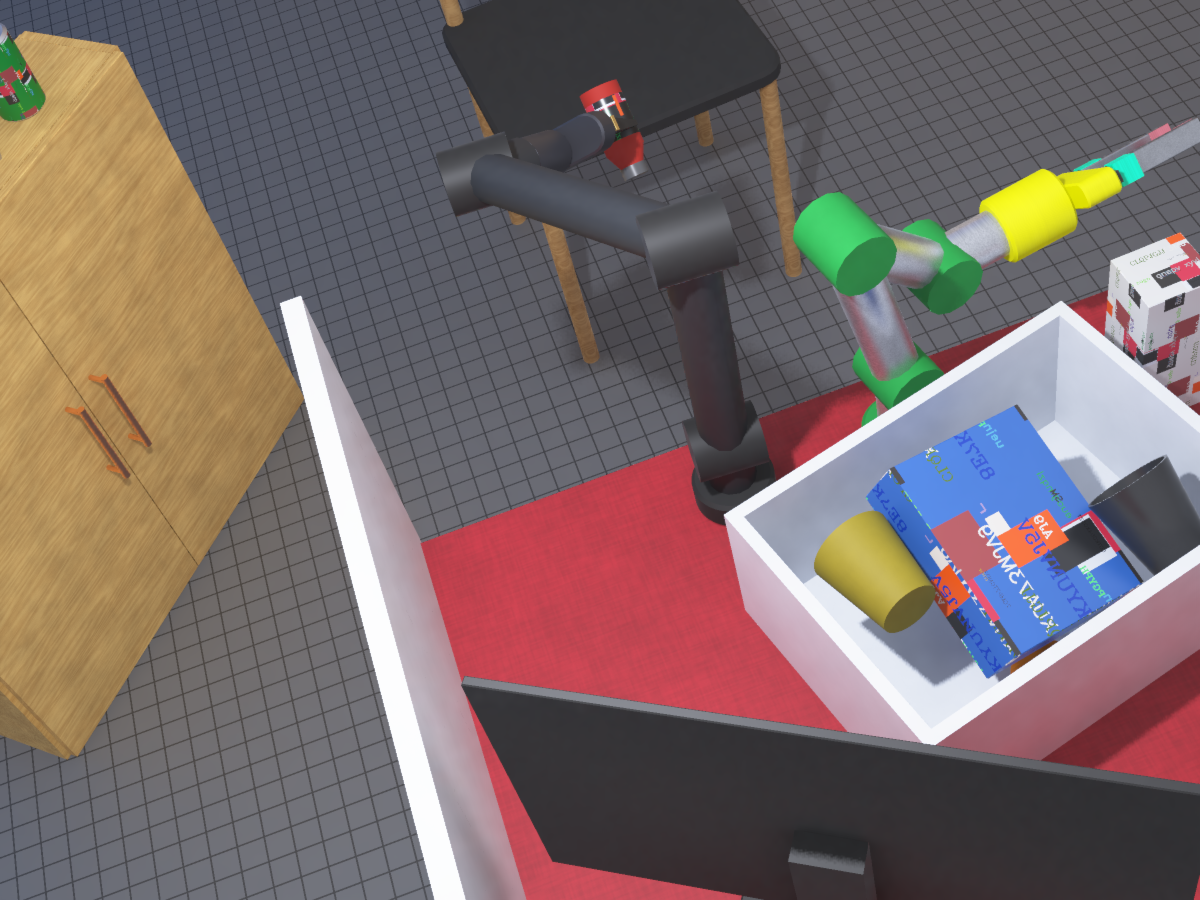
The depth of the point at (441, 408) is 2.83m.
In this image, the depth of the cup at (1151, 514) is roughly 1.48m.
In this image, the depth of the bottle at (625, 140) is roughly 1.87m.
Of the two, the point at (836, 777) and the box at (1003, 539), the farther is the box at (1003, 539).
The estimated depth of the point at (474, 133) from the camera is 3.24m.
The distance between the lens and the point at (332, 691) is 2.53m.
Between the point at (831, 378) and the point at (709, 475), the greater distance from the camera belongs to the point at (831, 378).
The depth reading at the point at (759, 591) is 1.59m.
